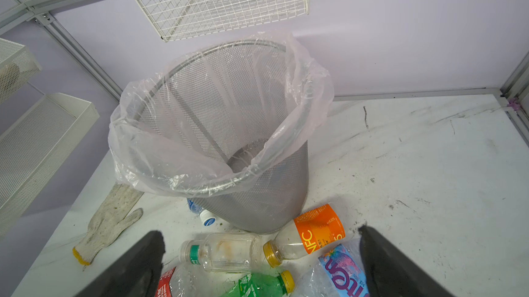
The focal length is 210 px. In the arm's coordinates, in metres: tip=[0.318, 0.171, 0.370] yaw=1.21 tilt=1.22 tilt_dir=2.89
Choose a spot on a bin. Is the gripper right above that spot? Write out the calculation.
Bin: pixel (270, 197)
Spot straight below the gripper: (312, 296)
Error right in the image ≈ -0.032 m
Error up in the image ≈ 0.099 m
Image right, in the arm's axes = (cos(yaw), sin(yaw)) = (cos(1.21), sin(1.21)) = (0.353, 0.936)
Image up, in the arm's axes = (-sin(yaw), cos(yaw)) = (-0.936, 0.353)
Move = error right × image right + error up × image up = -0.032 × (0.353, 0.936) + 0.099 × (-0.936, 0.353) = (-0.104, 0.005) m
New position = tip + move = (0.318, 0.171) + (-0.104, 0.005) = (0.214, 0.176) m
Distance to move = √((-0.104)² + 0.005²) = 0.104 m
Lined up (within 0.02 m)? 0.104 ≥ 0.02, so no
